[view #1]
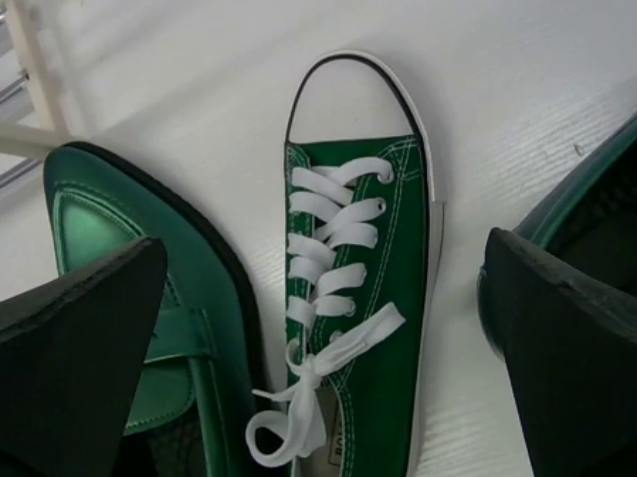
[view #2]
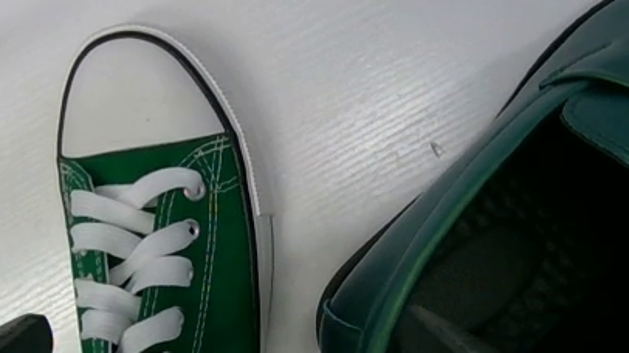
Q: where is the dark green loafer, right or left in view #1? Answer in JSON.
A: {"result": "left"}
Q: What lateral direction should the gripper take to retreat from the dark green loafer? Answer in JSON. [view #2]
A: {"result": "left"}
